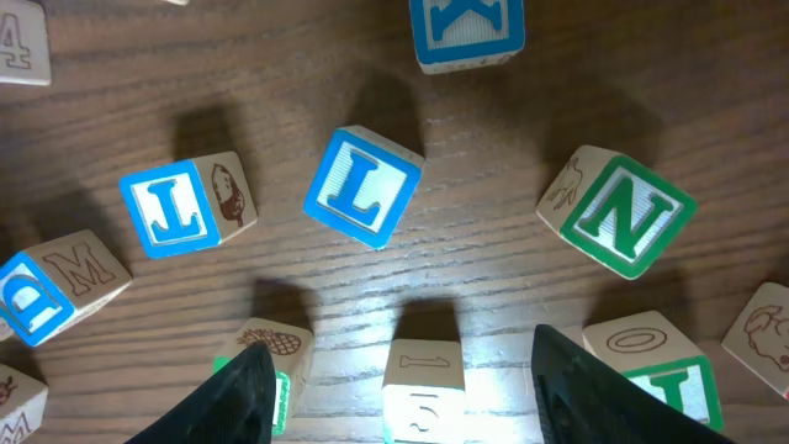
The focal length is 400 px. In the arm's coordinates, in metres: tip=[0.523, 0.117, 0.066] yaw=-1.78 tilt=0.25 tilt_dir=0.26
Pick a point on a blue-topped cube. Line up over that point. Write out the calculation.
Blue-topped cube: at (365, 180)
Going straight down, the gripper lands at: (411, 271)
Error right in the image ≈ -0.012 m
Error up in the image ≈ 0.039 m
Image right, in the arm's axes = (cos(yaw), sin(yaw)) = (cos(-1.78), sin(-1.78)) = (-0.208, -0.978)
Image up, in the arm's axes = (-sin(yaw), cos(yaw)) = (0.978, -0.208)
Move = error right × image right + error up × image up = -0.012 × (-0.208, -0.978) + 0.039 × (0.978, -0.208) = (0.041, 0.004) m
Target = tip + move = (0.523, 0.117) + (0.041, 0.004) = (0.564, 0.121) m
Distance to move = √(0.041² + 0.004²) = 0.041 m
Lined up already (within 0.02 m)? 0.041 ≥ 0.02, so no
